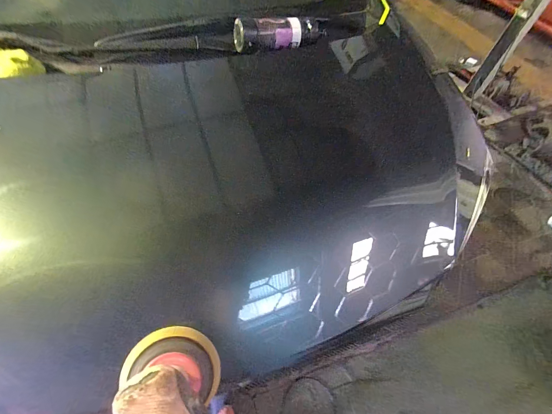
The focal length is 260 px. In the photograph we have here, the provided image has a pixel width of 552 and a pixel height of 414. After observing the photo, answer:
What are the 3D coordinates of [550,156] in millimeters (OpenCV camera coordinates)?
(1938, -357, 1868)

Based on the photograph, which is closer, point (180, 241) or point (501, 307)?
point (180, 241)

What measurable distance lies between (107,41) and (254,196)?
772 mm

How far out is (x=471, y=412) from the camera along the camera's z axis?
118.2 centimetres

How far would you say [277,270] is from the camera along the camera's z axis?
4.435 feet

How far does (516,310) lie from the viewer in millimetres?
1396

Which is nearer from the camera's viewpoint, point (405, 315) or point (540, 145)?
point (405, 315)

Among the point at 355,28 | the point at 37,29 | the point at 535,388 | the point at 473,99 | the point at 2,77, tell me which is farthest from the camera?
the point at 473,99

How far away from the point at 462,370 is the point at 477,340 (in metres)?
0.201

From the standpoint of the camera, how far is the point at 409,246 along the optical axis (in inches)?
53.82

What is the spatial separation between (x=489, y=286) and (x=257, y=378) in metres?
1.377

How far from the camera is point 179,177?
1002 millimetres

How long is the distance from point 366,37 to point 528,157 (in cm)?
187.5

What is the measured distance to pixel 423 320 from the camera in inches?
52.87

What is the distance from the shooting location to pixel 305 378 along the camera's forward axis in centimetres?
119.1

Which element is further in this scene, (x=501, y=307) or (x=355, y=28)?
(x=501, y=307)

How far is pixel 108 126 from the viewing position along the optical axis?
765 millimetres

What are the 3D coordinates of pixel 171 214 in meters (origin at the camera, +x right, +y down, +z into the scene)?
(-0.409, 0.031, 1.034)

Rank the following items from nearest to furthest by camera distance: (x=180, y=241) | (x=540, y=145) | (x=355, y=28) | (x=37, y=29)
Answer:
(x=37, y=29), (x=355, y=28), (x=180, y=241), (x=540, y=145)

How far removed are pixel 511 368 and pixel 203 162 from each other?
1.712 meters

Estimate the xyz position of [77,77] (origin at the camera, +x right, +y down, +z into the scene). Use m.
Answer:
(-0.509, -0.332, 0.679)

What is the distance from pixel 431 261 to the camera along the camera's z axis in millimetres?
1317

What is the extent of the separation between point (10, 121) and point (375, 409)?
162.4 centimetres
